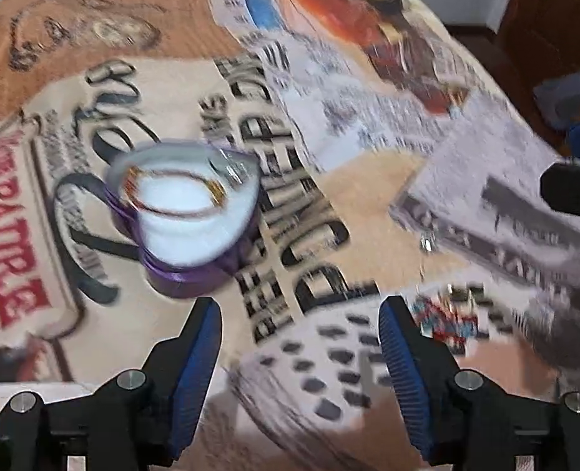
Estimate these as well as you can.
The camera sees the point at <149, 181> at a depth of 0.231 meters.
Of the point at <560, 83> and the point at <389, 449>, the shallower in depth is the point at <389, 449>.
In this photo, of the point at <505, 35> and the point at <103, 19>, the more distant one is the point at <505, 35>.
